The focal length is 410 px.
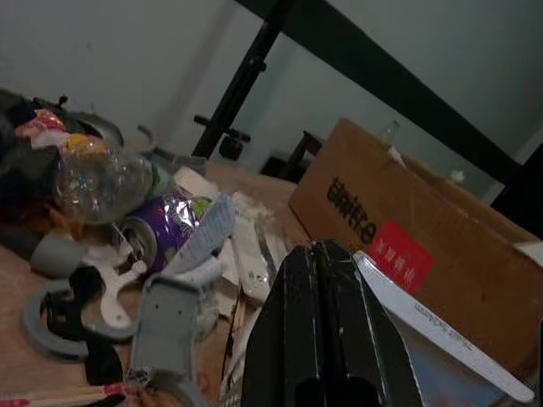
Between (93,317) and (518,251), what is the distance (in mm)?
368

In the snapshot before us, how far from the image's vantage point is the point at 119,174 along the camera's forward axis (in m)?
0.303

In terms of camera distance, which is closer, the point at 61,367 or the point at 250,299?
the point at 61,367

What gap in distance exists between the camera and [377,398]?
62mm

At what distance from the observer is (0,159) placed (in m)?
0.291

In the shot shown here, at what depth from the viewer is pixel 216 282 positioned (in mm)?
367

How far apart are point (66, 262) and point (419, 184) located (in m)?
0.390

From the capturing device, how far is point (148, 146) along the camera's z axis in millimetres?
542

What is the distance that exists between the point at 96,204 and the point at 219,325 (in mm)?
141

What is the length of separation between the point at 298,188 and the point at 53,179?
1.521 ft

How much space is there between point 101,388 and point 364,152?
1.516ft

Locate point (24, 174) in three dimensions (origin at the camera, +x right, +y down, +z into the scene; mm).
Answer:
(-174, -21, 286)

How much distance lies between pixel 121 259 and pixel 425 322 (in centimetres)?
27.2

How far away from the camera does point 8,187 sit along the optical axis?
0.289 meters

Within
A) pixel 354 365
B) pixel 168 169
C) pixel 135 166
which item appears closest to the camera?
pixel 354 365

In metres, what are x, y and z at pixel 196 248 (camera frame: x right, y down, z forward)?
(-0.061, 0.036, 0.332)

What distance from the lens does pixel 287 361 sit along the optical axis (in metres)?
0.069

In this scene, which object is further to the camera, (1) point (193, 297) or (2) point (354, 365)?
(1) point (193, 297)

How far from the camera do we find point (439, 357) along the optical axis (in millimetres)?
119

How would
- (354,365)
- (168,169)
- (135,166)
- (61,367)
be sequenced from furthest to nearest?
1. (168,169)
2. (135,166)
3. (61,367)
4. (354,365)

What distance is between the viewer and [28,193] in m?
0.296

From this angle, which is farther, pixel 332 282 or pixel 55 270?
pixel 55 270

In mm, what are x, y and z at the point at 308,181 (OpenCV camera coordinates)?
(65, -38, 693)
